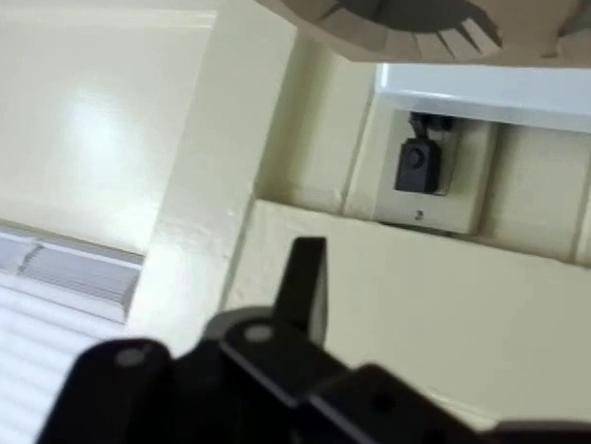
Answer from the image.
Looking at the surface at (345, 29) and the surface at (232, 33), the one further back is the surface at (232, 33).
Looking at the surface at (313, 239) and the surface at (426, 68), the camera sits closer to the surface at (313, 239).
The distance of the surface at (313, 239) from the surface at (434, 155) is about 31 centimetres.
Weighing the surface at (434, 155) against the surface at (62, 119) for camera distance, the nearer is the surface at (434, 155).
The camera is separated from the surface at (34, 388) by 76 centimetres.
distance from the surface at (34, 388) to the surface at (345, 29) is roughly 61 centimetres
